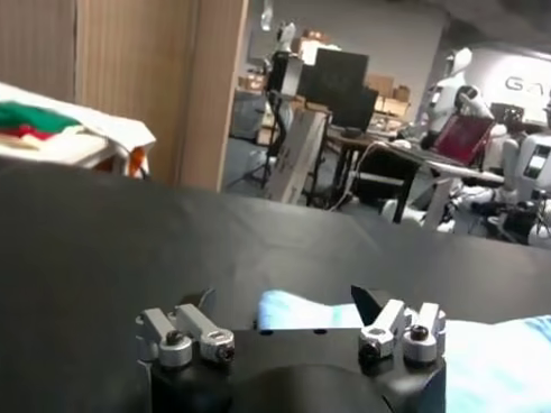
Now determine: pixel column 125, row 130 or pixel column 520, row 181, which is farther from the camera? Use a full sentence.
Comparing how far pixel column 125, row 130 and pixel column 520, row 181 are from the camera, the farther is pixel column 520, row 181.
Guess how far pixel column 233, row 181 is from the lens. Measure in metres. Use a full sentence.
The distance from the camera to pixel column 233, row 181 is 3.71 meters.
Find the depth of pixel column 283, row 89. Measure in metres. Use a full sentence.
The camera sees pixel column 283, row 89 at a depth of 3.04 meters.
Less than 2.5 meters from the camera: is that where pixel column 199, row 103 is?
yes
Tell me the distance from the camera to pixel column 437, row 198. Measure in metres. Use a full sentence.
The camera is separated from pixel column 437, row 198 by 1.78 meters.
